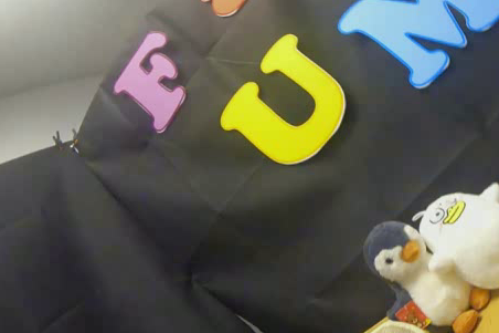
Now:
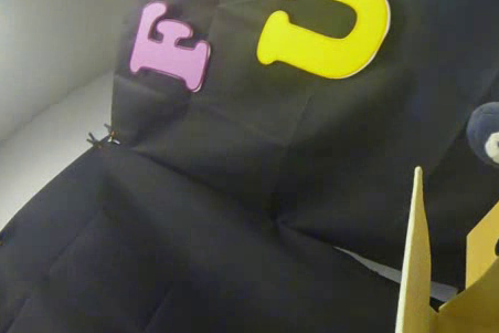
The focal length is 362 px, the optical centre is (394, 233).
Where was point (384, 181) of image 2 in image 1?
[294, 270]
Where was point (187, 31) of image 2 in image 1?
[172, 72]
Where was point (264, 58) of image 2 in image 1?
[225, 123]
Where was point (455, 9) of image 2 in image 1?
[402, 121]
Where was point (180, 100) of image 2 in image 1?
[143, 135]
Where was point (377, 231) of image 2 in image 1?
[278, 312]
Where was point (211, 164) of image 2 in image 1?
[148, 204]
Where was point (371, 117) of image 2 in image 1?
[298, 205]
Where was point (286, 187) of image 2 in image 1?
[205, 247]
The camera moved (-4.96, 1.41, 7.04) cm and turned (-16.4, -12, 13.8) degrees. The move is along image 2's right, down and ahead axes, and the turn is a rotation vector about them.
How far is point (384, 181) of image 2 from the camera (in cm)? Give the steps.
Same point in image 1: (294, 270)
Lens distortion: too large to triangulate
Depth ≈ 93.9 cm
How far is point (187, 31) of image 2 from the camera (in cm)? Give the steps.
Same point in image 1: (172, 72)
Lens distortion: too large to triangulate
Depth ≈ 72.1 cm
